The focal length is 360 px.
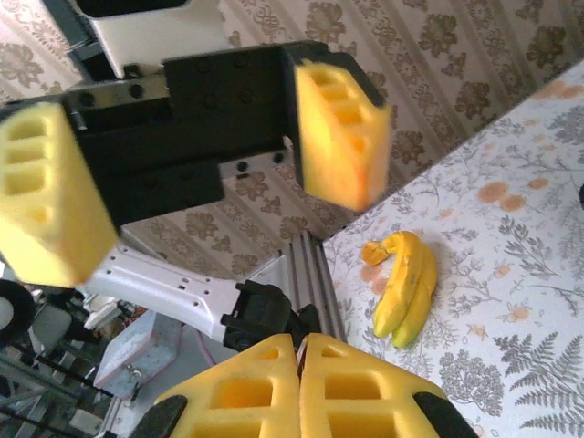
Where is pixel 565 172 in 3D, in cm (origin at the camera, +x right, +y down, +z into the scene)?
(33.3, -5.6, 43.4)

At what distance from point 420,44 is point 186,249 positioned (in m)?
0.598

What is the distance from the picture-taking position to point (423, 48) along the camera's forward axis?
609 millimetres

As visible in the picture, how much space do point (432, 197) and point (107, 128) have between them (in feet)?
1.682

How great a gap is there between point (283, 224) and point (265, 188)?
0.091 meters

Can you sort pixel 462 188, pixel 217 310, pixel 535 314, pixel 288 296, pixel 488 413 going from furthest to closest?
pixel 288 296 → pixel 462 188 → pixel 217 310 → pixel 535 314 → pixel 488 413

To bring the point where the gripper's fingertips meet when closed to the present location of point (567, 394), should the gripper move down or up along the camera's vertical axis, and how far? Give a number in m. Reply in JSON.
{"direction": "down", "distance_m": 0.108}

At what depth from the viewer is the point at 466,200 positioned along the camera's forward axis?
514mm

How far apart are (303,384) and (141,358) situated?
0.783 m

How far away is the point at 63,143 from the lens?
11.6 centimetres

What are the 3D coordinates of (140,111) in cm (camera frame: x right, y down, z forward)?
(-6.7, -4.7, 15.5)

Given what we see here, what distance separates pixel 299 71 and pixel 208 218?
62.3 cm

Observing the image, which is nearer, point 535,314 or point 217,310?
point 535,314

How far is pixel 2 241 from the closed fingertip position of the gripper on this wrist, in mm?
85

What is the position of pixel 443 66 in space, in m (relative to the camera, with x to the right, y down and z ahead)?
(0.262, -0.270, 0.625)

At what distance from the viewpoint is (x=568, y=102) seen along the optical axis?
51.2cm

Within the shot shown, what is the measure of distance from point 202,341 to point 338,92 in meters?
0.702

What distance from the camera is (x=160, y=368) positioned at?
0.753 meters

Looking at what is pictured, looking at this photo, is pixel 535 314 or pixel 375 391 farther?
pixel 535 314

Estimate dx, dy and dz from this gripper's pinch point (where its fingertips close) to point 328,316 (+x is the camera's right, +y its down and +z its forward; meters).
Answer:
(0.051, 0.112, 0.446)

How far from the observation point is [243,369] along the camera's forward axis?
0.240 feet

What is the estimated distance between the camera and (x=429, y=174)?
2.022 feet

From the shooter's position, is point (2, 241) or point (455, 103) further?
point (455, 103)

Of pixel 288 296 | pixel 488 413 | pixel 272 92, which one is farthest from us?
pixel 288 296

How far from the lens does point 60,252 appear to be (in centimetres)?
8.8

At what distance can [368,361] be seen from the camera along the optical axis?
0.075 metres

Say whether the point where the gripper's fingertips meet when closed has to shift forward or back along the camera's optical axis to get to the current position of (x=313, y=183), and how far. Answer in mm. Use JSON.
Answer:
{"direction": "forward", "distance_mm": 64}
